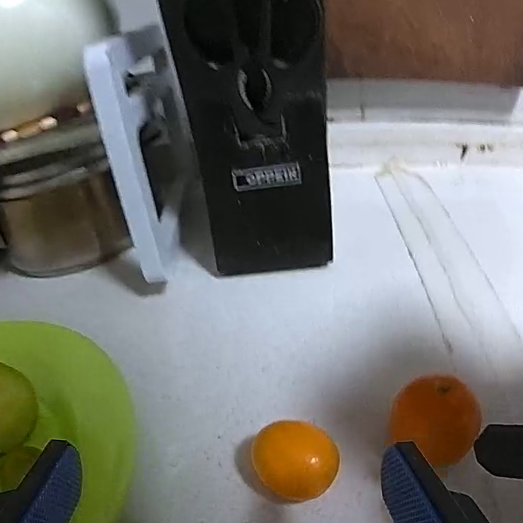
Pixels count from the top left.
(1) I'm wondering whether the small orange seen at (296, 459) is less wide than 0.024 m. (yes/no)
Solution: No
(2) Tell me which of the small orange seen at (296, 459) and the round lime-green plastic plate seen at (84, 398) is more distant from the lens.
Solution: The round lime-green plastic plate
